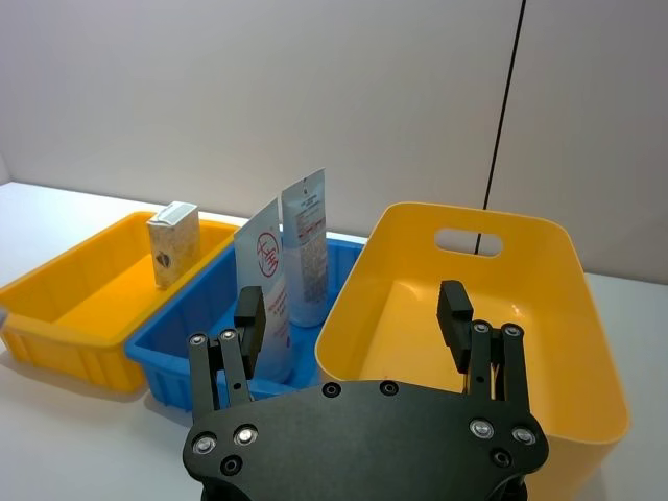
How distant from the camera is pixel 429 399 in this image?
0.382ft

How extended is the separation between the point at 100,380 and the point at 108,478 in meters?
0.10

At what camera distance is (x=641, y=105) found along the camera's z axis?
1.616ft

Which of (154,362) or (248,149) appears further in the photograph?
(248,149)

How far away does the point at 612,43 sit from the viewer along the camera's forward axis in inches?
18.61

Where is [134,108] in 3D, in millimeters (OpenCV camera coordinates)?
(-343, -240, 693)

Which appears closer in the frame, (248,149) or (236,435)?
(236,435)

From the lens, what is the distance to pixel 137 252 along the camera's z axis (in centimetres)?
56.0

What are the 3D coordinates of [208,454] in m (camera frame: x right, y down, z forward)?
(-0.033, 0.054, 0.106)

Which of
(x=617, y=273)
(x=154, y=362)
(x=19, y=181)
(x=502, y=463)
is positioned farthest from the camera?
(x=19, y=181)

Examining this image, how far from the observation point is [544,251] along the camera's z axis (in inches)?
18.04

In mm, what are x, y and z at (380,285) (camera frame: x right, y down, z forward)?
(54, 44, 495)

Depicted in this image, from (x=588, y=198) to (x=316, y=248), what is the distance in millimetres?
396

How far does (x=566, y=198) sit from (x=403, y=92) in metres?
0.27

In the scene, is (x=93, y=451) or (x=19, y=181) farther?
(x=19, y=181)

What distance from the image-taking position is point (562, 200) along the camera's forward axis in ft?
1.88

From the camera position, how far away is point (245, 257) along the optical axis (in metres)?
0.31

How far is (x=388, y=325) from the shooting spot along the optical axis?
0.48m

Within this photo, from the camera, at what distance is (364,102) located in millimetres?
583

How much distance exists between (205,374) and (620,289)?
0.60 metres

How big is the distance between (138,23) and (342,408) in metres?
0.70

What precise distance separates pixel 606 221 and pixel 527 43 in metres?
0.27

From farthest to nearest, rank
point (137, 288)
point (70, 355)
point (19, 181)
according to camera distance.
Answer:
point (19, 181)
point (137, 288)
point (70, 355)
